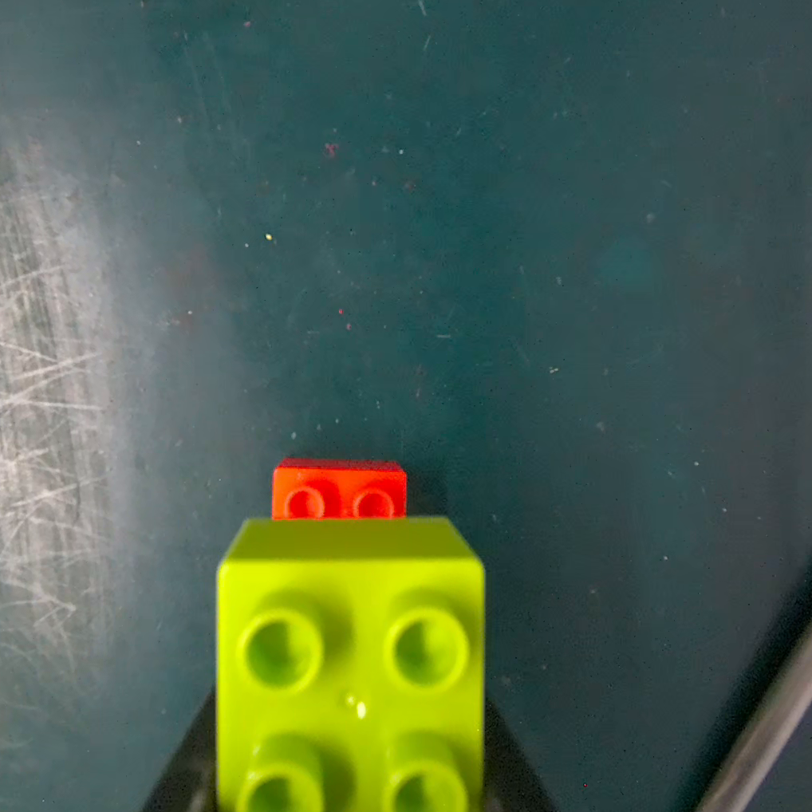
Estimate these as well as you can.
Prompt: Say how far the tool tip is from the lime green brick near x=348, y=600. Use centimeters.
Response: 3.9 cm

